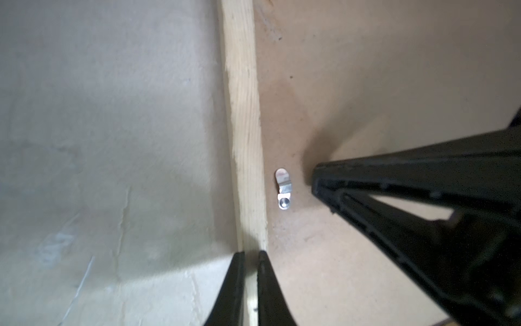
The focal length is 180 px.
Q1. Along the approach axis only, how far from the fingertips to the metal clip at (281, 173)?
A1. 32 mm

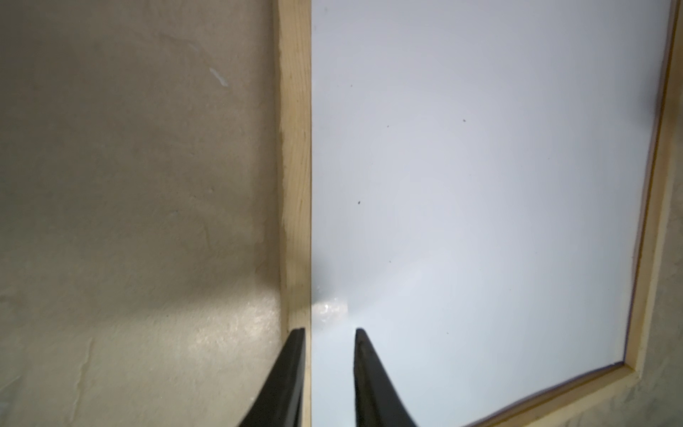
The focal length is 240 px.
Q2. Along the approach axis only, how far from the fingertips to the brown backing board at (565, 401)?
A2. 46 mm

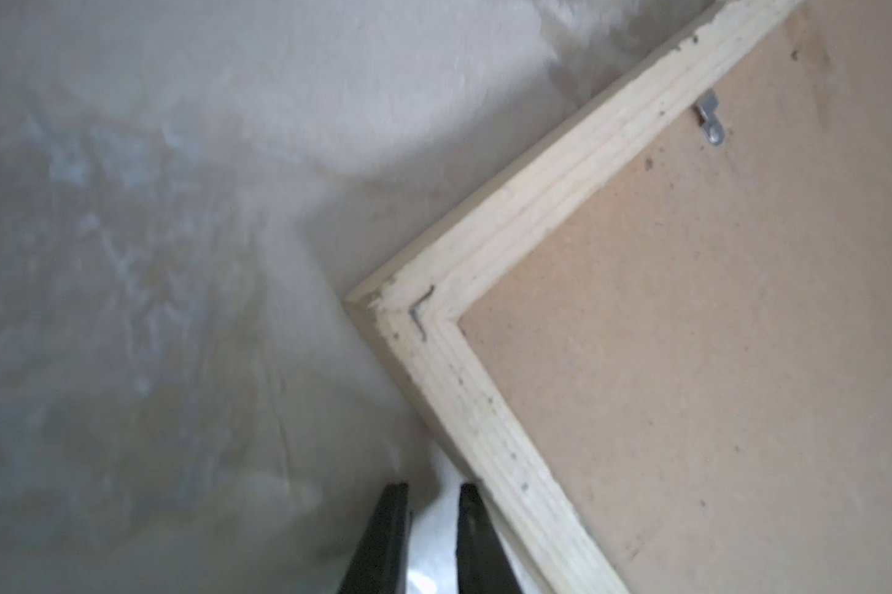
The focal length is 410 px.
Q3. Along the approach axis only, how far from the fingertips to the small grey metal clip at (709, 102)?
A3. 78 mm

